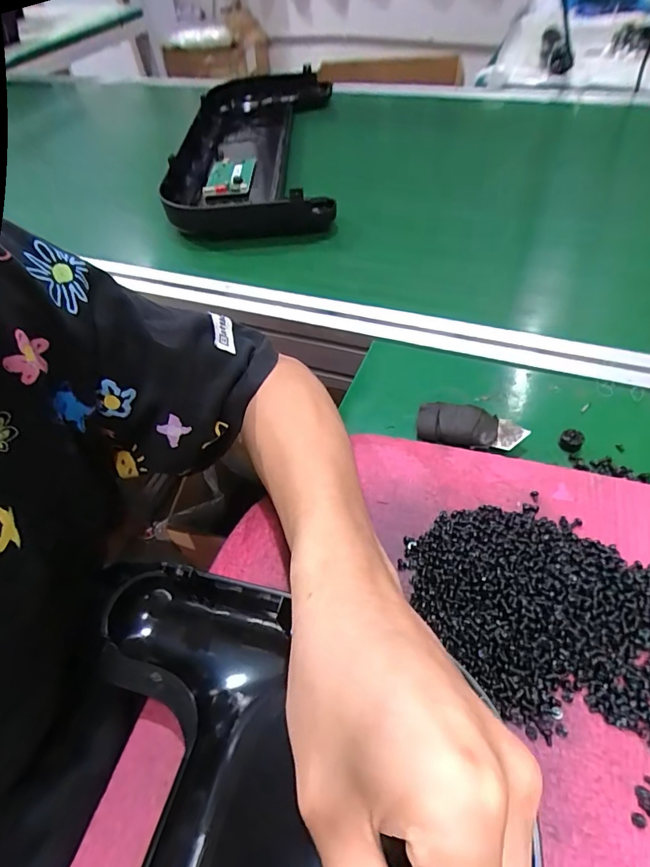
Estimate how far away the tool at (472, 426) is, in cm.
32.8
